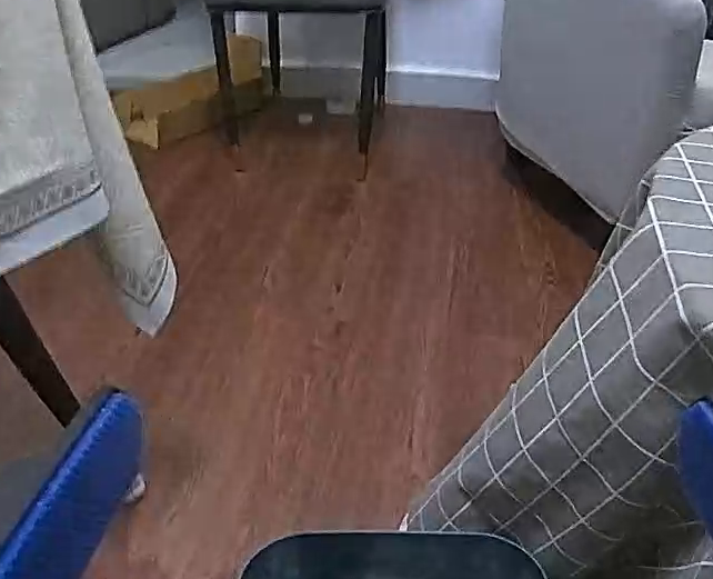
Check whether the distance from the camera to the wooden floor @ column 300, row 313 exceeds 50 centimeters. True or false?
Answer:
True.
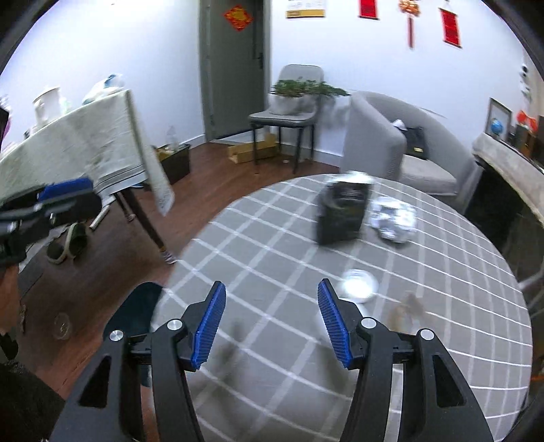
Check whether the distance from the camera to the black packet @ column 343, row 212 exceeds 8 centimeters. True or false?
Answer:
True.
